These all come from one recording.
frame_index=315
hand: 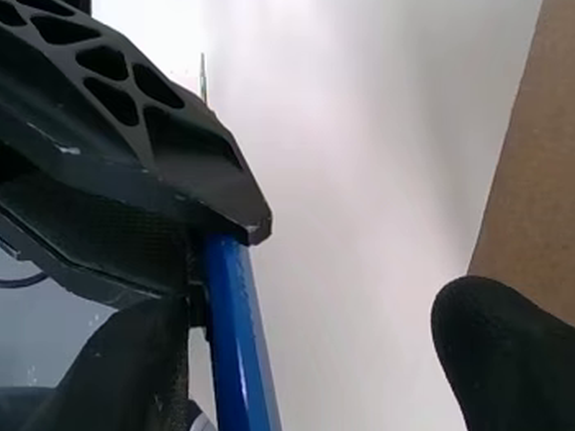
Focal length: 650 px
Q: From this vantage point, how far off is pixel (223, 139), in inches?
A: 4.4 inches.
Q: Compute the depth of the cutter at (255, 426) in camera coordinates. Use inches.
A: 3.3 inches.
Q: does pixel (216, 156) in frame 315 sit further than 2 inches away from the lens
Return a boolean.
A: True
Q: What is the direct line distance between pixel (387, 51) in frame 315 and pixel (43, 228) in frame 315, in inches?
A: 7.1 inches.
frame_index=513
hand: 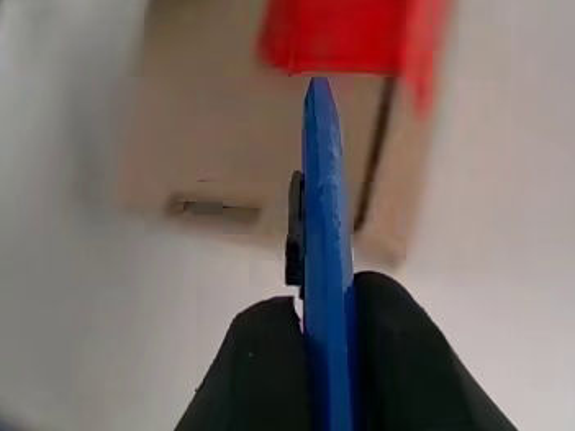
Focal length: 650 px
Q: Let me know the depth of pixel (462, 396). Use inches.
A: 2.5 inches.
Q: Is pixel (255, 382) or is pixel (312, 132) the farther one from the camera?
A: Pixel (312, 132).
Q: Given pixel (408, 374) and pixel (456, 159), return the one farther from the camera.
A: Pixel (456, 159).
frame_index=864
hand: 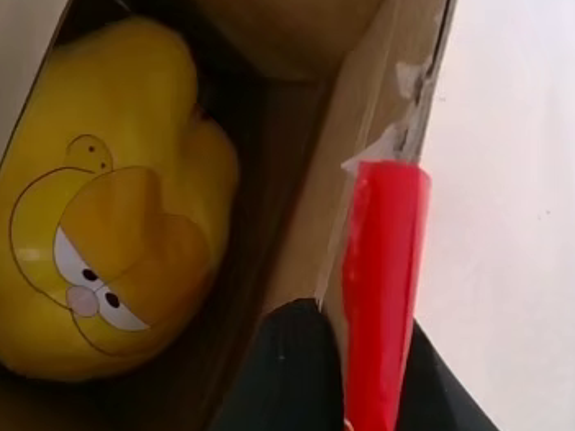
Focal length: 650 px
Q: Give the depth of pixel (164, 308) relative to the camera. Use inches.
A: 6.2 inches.
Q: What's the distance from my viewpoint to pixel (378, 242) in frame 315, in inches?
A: 9.8 inches.
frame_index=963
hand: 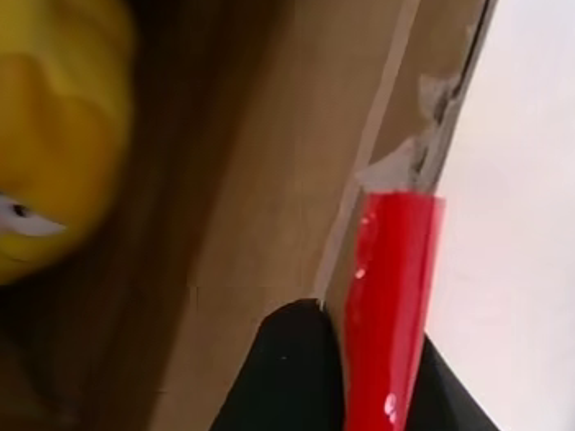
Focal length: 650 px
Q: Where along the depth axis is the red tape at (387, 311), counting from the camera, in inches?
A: 2.4 inches.
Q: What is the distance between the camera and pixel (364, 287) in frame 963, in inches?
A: 2.5 inches.
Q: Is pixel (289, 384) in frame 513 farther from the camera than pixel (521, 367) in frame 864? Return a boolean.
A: False
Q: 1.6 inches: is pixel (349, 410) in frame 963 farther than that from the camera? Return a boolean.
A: True
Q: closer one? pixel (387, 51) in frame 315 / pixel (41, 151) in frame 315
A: Pixel (41, 151) in frame 315.
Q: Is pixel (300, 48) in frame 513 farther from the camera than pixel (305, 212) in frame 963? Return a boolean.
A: True
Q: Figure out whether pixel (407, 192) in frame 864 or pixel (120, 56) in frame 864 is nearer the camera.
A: Pixel (407, 192) in frame 864.
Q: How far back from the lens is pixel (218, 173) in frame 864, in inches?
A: 6.9 inches.
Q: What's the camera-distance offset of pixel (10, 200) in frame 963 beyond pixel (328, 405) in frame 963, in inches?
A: 2.5 inches.
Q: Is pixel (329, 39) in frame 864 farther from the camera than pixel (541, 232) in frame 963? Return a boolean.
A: False
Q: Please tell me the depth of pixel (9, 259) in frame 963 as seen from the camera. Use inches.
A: 5.4 inches.
